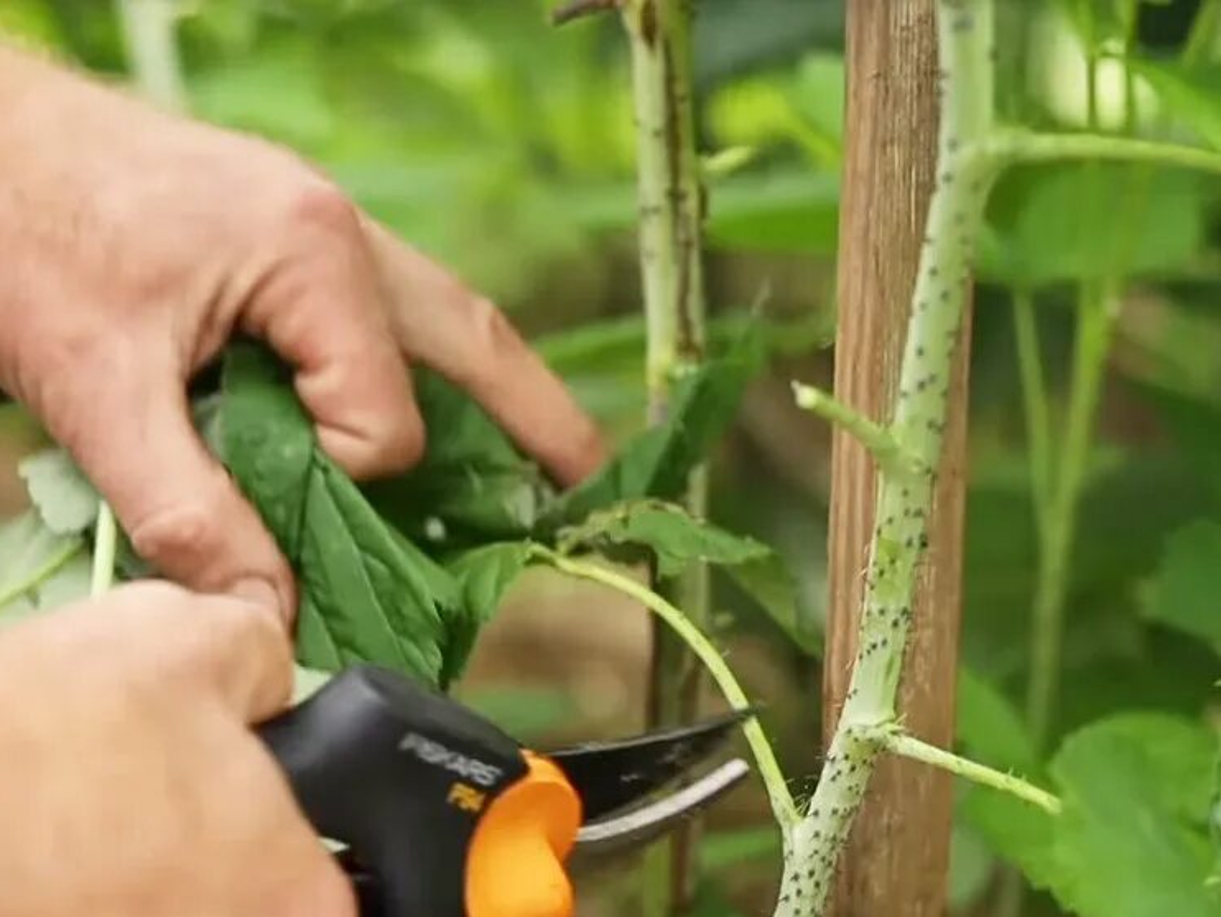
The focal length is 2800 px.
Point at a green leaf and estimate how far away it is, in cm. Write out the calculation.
Pixel: (333, 539)
Edge pixels: (226, 359), (431, 684)
Apparent size = √((431 - 226)² + (684 - 359)²) = 384 px
True size ≈ 9.3 cm
Distance from the camera = focal length · true size / apparent size = 2800 · 9.3 / 384 = 67.8 cm
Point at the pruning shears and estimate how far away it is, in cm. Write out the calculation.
Pixel: (473, 823)
Edge pixels: (313, 827), (746, 772)
Apparent size = √((746 - 313)² + (827 - 772)²) = 436 px
True size ≈ 9.5 cm
Distance from the camera = focal length · true size / apparent size = 2800 · 9.5 / 436 = 61.0 cm
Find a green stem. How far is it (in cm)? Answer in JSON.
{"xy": [1183, 157], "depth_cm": 55.4}
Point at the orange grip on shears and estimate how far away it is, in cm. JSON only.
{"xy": [522, 865], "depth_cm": 61.4}
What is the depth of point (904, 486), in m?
0.585
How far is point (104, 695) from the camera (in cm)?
56.7
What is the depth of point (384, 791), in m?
0.601
